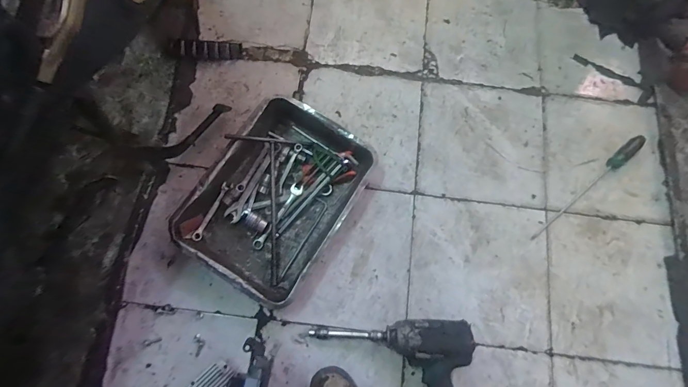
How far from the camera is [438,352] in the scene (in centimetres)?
62.3

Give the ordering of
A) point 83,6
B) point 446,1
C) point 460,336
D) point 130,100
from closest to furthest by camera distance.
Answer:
1. point 83,6
2. point 460,336
3. point 130,100
4. point 446,1

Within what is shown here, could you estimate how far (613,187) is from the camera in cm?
79.5

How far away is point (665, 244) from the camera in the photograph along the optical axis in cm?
75.9

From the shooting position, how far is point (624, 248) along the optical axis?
760mm

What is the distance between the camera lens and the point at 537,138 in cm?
82.1

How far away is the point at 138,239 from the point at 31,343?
0.804 feet

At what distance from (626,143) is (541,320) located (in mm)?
471

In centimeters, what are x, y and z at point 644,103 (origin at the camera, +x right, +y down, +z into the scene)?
(75.2, -22.4, 84.8)

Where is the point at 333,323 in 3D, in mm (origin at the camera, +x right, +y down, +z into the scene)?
(-21, 266, 694)

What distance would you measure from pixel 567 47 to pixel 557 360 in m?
0.774

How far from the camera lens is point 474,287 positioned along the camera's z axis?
0.722m

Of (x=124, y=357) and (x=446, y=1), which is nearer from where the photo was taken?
(x=124, y=357)

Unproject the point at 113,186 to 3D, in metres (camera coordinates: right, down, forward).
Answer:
(-0.472, -0.014, 0.696)

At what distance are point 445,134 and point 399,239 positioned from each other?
281 millimetres

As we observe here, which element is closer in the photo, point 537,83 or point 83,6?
point 83,6

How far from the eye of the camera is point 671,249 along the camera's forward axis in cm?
75.3

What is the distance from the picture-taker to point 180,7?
0.810 meters

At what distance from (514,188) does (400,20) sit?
52.1cm

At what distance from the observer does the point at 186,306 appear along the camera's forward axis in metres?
0.690

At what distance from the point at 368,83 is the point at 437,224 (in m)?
0.379

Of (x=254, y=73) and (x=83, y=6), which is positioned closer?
(x=83, y=6)

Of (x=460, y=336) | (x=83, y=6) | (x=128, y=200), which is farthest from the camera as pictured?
(x=128, y=200)
